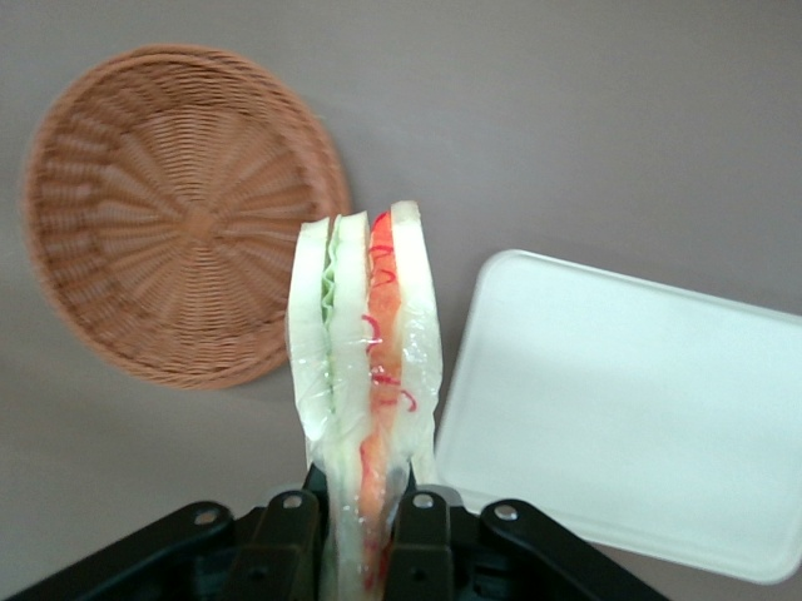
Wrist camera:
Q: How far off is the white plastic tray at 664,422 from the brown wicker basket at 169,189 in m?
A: 0.525
